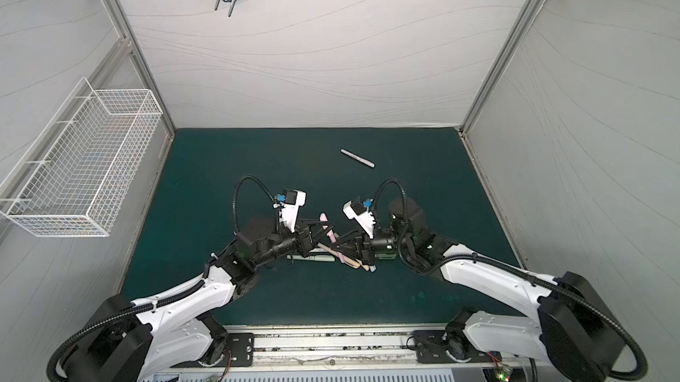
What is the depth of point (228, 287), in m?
0.573
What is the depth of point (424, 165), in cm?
113.1
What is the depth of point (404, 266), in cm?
64.5
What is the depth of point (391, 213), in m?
0.656
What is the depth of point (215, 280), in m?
0.570
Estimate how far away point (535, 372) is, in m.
0.718
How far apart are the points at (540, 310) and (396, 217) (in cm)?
26.9
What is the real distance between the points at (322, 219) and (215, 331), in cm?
32.6
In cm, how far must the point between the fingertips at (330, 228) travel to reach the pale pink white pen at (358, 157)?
45.8
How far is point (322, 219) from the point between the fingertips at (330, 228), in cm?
3.3
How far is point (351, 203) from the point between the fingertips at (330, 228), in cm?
8.5
